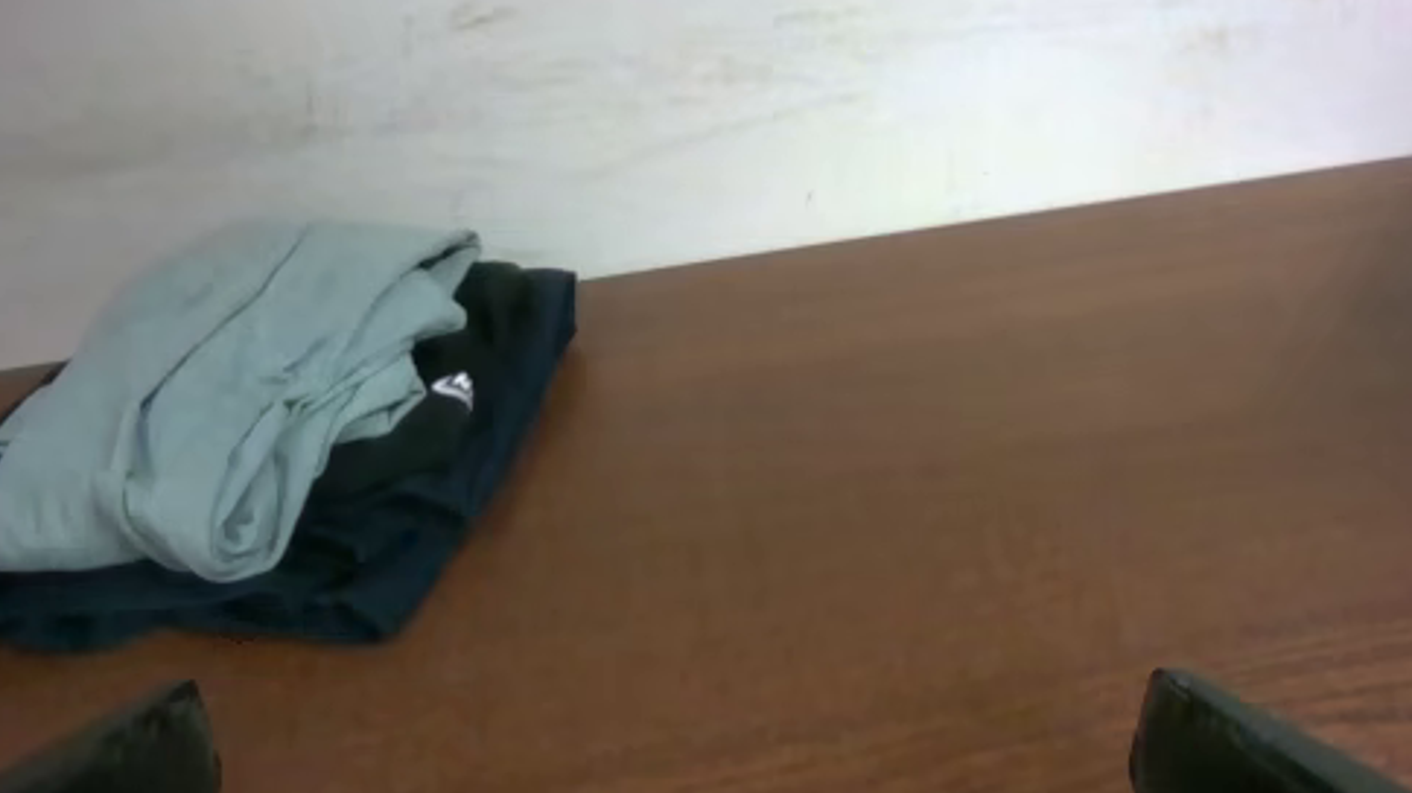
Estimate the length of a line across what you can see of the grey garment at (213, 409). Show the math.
Real size ≈ 21.5 cm
Opposite edges: (69, 569), (383, 224)
Apparent size = √((383 − 69)² + (569 − 224)²) = 466 px
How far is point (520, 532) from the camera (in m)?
0.401
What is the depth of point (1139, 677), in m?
0.299
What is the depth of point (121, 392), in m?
0.382
